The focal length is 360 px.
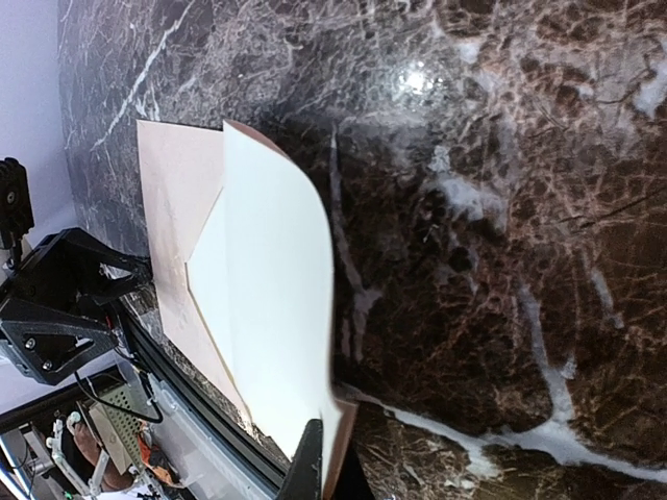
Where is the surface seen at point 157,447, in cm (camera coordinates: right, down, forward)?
(-37.4, 44.3, 66.3)

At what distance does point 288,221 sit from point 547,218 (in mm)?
70

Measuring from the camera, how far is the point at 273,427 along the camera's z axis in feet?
0.509

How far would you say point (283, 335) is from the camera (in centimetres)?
12.3

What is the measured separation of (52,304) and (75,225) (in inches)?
16.96

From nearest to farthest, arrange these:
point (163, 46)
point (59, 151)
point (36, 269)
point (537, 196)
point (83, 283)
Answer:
point (537, 196), point (163, 46), point (36, 269), point (83, 283), point (59, 151)

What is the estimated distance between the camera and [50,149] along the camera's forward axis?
0.484m

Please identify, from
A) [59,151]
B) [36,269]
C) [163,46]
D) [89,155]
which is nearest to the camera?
[163,46]

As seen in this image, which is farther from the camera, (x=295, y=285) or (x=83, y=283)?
(x=83, y=283)

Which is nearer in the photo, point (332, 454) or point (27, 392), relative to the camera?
point (332, 454)

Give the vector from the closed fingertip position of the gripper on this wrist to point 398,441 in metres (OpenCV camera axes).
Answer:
(0.025, 0.013, 0.015)

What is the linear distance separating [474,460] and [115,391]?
0.805m

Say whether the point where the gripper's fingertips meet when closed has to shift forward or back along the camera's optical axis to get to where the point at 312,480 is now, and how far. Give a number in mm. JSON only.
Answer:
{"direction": "back", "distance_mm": 30}

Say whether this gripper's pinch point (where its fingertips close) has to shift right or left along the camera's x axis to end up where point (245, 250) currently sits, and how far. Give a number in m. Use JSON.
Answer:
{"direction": "left", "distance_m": 0.030}

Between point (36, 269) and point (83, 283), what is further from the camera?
point (83, 283)

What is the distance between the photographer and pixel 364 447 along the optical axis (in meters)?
0.124

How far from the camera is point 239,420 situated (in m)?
0.209

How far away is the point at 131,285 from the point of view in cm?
23.6

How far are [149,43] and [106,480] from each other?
1526 millimetres

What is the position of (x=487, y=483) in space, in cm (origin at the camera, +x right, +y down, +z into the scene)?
(5.0, 7.2, 8.6)

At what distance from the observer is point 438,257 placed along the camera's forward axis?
0.081m

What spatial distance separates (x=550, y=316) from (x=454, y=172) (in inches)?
1.46

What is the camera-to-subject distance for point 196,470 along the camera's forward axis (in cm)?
41.7

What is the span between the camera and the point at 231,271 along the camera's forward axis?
0.483 ft

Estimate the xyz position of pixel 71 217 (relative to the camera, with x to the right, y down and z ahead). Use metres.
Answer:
(-0.456, -0.061, 0.533)

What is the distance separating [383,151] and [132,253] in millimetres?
257

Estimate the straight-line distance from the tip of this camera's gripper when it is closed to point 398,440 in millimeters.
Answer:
32
